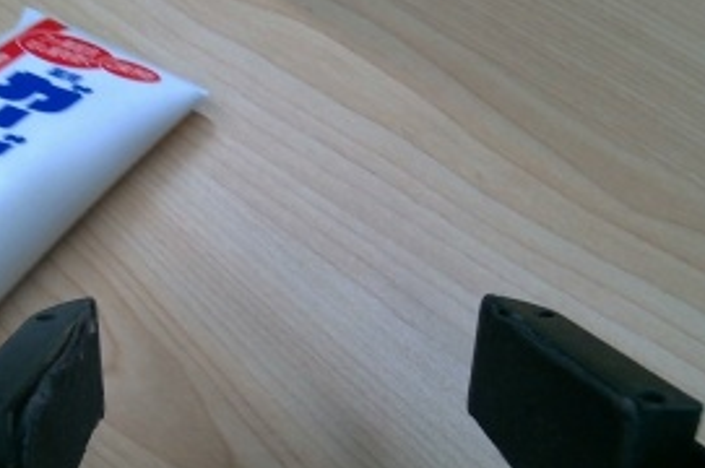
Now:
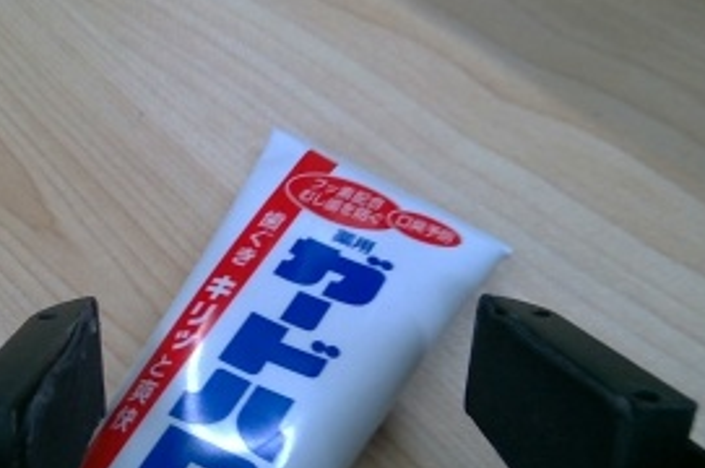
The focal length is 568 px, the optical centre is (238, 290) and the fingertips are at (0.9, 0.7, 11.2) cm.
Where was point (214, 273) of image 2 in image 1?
out of view
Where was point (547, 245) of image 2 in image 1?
[255, 102]
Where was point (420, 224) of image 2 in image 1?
[126, 67]
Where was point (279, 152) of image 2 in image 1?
[24, 21]
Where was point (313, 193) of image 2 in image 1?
[39, 43]
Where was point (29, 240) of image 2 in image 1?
out of view
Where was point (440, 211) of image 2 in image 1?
[152, 64]
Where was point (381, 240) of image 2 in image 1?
[88, 75]
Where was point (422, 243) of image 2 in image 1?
[125, 78]
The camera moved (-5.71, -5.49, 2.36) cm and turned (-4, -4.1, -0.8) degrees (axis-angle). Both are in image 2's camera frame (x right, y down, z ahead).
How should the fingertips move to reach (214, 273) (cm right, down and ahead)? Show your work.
Match in image 1: out of view, so can't triangulate
Depth by eye ≈ 11.3 cm
Right of the camera = (x − centre x) × depth / focal length = (214 − 238) × 11.3 / 568 = -0.5 cm
Down from the camera = (y − centre y) × depth / focal length = (273 − 290) × 11.3 / 568 = -0.3 cm
From the fingertips = (right, down, depth) − fingertips = (-0.5, -0.3, 11.3) − (0.9, 0.7, 11.2) = (-1.4, -1.0, 0.1) cm
If I closed now, would that point be between the fingertips? yes
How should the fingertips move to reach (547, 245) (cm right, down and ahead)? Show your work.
Match in image 1: (255, 102)
Lens distortion: small
With the camera's turn undone = (255, 102) rotated by (4, 4.1, 0.8) degrees = (300, 56)
Parallax in x = 300 − 547 = -247 px
Pixels from centre = 300 − 238 = 62 px
Depth = (focal length × move right − pixels from centre × move ahead) / parallax = (568 × (-5.71) − 62 × 2.36) / (-247) = (-3243.28 − 146.32) / (-247) = -3389.6 / (-247) = 13.7 cm
Right of the camera = (x − centre x) × depth / focal length = (547 − 238) × 13.7 / 568 = 7.5 cm
Down from the camera = (y − centre y) × depth / focal length = (245 − 290) × 13.7 / 568 = -1.1 cm
From the fingertips = (right, down, depth) − fingertips = (7.5, -1.1, 13.7) − (0.9, 0.7, 11.2) = (6.6, -1.8, 2.5) cm
If I closed now, would that point be between the fingertips? no
